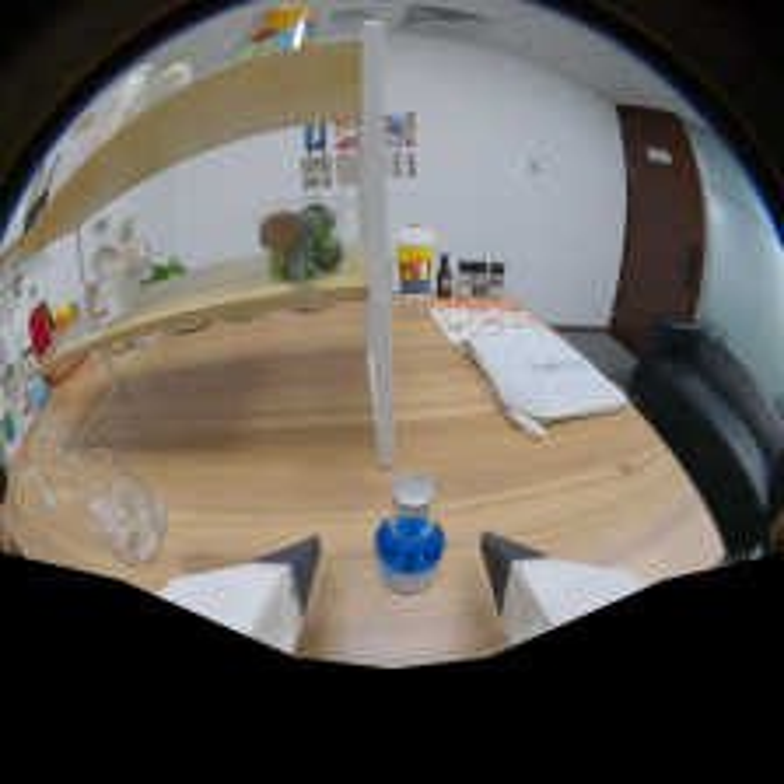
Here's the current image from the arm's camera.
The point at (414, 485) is 10 cm above the table.
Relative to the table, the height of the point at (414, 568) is 5 cm.
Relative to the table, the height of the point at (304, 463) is 0 cm.
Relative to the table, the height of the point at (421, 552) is 6 cm.
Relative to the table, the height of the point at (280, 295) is 16 cm.
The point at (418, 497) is 10 cm above the table.
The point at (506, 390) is 2 cm above the table.
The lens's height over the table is 21 cm.
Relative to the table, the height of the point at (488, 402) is 0 cm.
